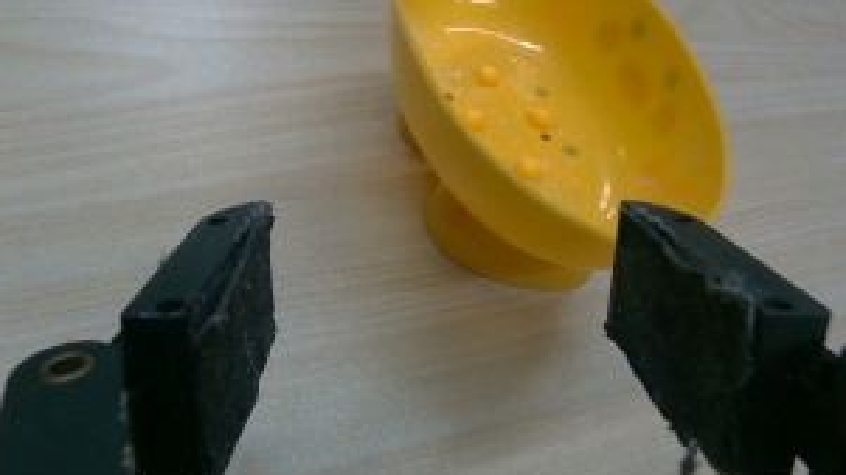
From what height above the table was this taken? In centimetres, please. 14.4 cm
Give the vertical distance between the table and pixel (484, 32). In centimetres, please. 2.9 cm
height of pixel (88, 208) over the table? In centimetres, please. 0.0 cm
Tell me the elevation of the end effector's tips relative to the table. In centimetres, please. 5.3 cm
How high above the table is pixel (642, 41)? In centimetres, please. 4.9 cm
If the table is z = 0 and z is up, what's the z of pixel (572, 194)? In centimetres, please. 2.2 cm
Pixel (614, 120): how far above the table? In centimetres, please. 3.1 cm
